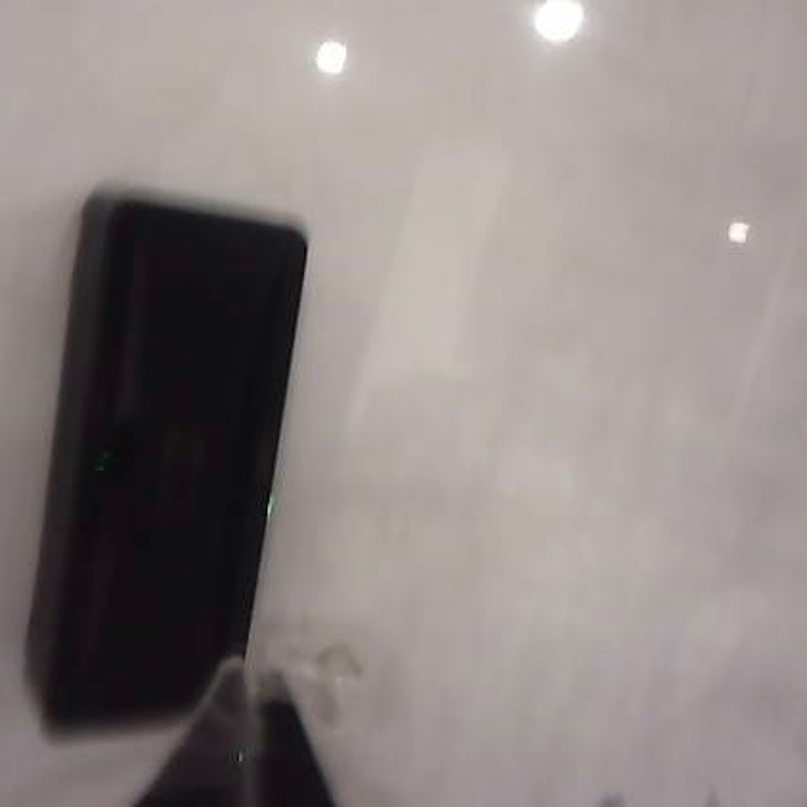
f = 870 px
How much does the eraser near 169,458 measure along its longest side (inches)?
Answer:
5.2 in
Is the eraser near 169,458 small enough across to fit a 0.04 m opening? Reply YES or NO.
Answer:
NO
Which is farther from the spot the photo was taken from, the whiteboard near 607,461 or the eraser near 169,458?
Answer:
the whiteboard
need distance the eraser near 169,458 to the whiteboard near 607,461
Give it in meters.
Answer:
0.158 m
